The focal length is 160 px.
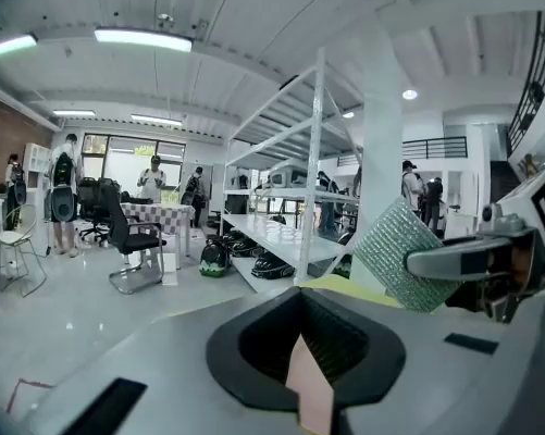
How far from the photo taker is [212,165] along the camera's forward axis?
205.09 inches

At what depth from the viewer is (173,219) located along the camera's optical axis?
1.895 meters

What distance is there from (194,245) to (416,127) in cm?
872.2

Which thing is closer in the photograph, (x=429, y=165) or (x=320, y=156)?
(x=320, y=156)

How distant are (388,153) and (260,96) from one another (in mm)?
2979

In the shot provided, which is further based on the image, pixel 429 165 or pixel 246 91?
pixel 429 165

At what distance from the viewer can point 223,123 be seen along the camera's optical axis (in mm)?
3841

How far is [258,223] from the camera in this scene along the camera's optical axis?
2.173m

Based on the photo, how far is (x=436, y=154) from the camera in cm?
431.3

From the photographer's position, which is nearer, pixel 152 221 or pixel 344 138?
pixel 344 138

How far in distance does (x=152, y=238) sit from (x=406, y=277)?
2094 mm

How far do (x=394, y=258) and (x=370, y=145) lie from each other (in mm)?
1157

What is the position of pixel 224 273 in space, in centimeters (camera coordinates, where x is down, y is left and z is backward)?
(70.2, 60.9, -201.4)

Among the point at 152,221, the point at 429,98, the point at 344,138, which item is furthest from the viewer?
the point at 429,98

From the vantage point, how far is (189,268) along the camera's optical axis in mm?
2109

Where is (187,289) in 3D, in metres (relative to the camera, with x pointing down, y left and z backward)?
(0.769, 0.916, -1.625)

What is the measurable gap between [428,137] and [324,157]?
6913 millimetres

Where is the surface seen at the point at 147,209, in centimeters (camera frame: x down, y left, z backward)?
(-8.4, 153.0, -180.1)

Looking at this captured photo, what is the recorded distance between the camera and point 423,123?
4470 mm

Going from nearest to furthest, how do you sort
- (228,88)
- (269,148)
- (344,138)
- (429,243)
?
(429,243), (344,138), (269,148), (228,88)

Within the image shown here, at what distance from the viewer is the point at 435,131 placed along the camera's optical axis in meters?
4.179

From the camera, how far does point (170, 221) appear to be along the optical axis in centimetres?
188.5

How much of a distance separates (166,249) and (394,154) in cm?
332.8
